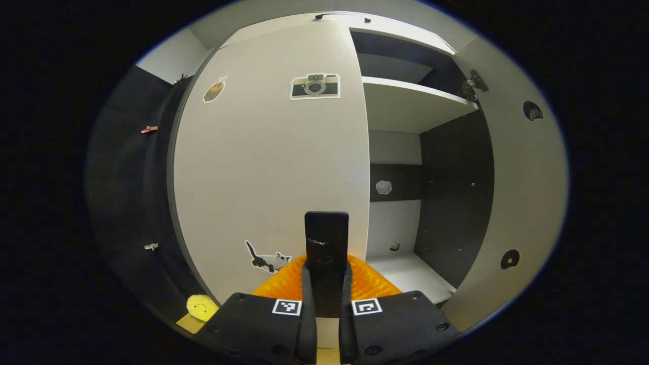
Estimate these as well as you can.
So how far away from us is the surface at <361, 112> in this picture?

5.6 inches.

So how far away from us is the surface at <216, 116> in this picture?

5.9 inches.

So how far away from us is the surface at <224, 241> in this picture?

6.3 inches.

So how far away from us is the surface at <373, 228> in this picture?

18.1 inches.

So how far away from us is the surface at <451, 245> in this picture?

11.0 inches.

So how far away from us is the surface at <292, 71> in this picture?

5.7 inches.

